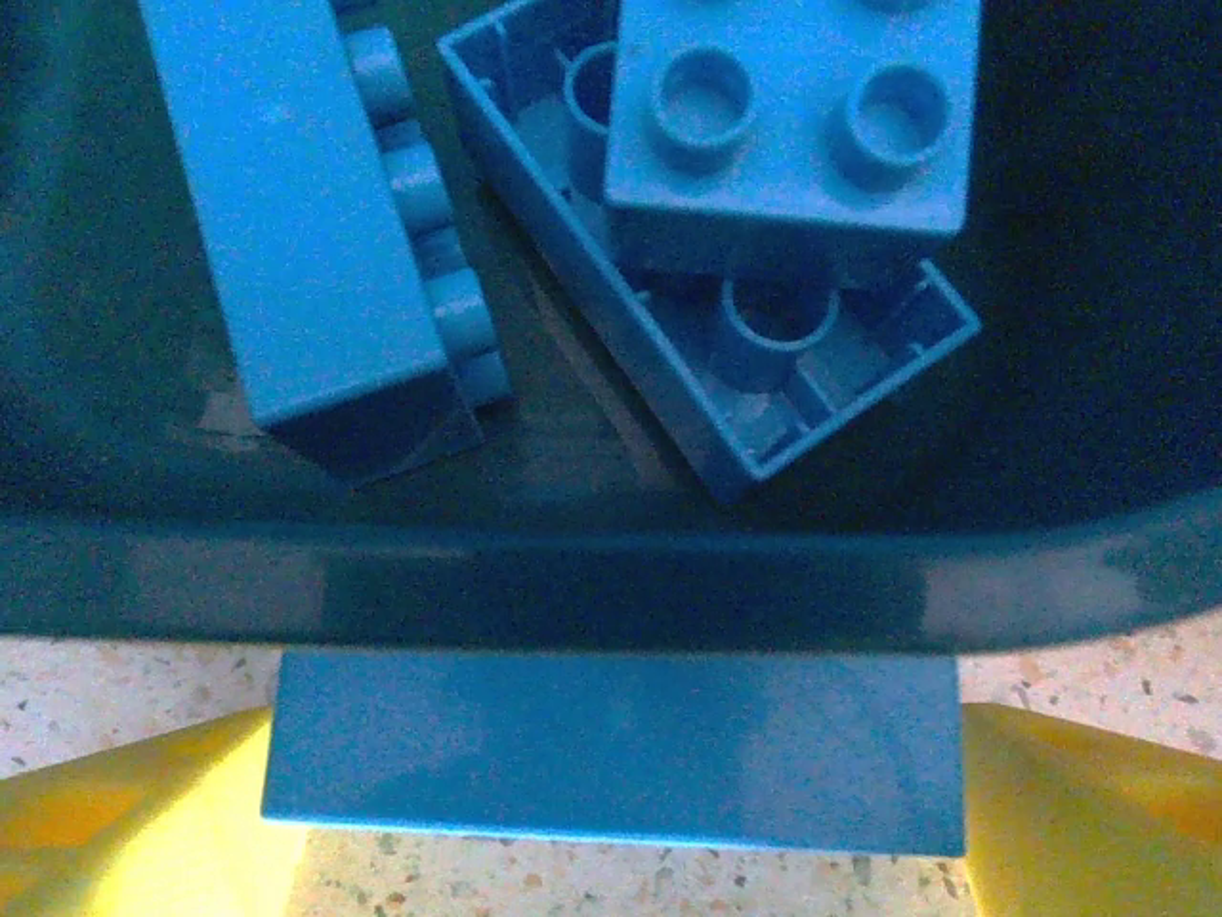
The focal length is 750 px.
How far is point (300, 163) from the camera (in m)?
0.075
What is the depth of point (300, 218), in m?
0.073
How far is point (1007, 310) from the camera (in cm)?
9.4
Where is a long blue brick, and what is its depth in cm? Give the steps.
Location: (611, 746)
Endpoints: (272, 738), (959, 757)
Size in the image = sqrt((959 - 272)^2 + (757 - 738)^2) = 687 px
Real size: about 6.1 cm
Distance from the camera = focal length * real size / size in the image = 750 * 6.1 / 687 = 6.7 cm
